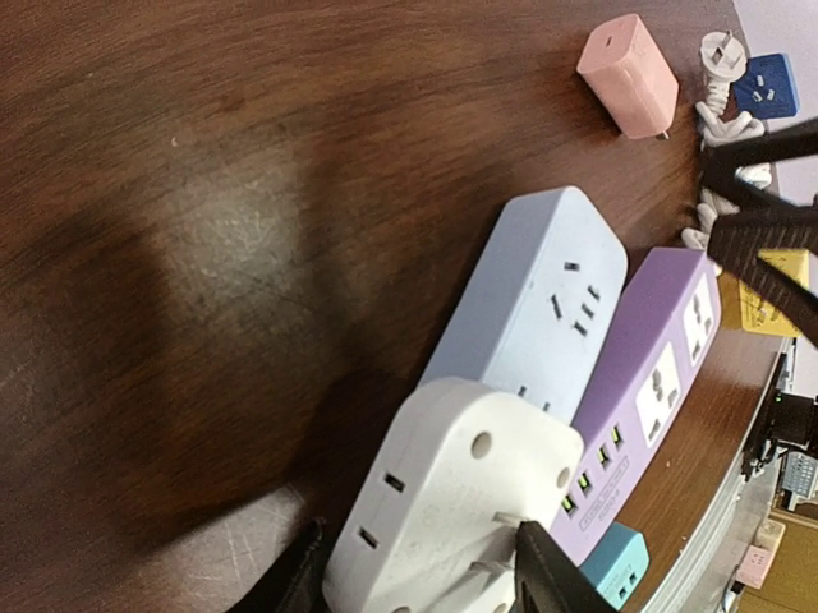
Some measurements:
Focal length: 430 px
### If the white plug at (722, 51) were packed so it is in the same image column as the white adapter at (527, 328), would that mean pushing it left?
yes

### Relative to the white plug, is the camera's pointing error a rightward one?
no

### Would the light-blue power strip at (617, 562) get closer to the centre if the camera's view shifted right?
yes

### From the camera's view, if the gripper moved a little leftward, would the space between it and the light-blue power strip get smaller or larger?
larger

